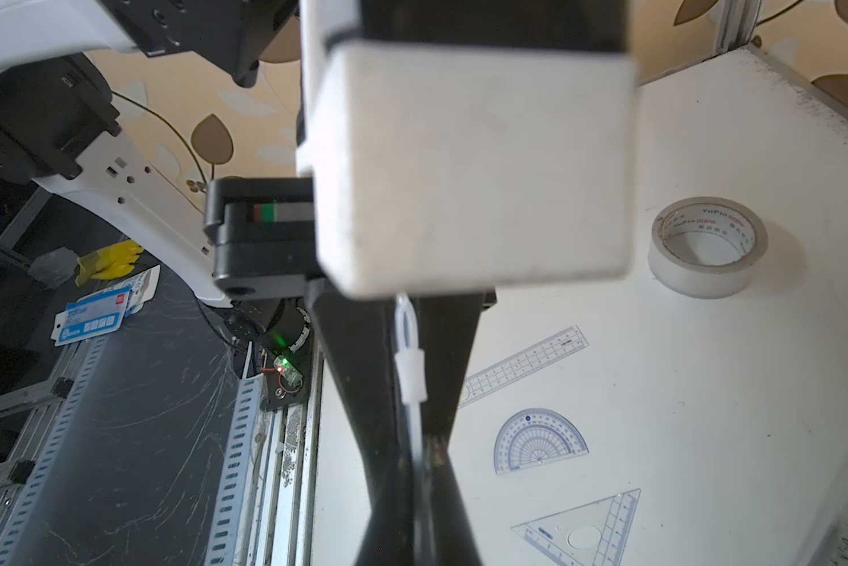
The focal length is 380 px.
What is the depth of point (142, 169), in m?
0.350
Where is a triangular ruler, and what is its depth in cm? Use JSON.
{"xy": [580, 536], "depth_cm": 32.4}
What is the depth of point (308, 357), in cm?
53.5
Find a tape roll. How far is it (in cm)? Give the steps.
Position in the image: (698, 272)
Edge pixels: (701, 297), (714, 197)
Span in pixels = √((714 − 701)² + (297 − 197)²) = 101 px
Physical span ≈ 10.1 cm
Depth = focal length × physical span ÷ span in pixels = 380 × 10.1 ÷ 101 = 38.0 cm
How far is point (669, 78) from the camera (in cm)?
60.3
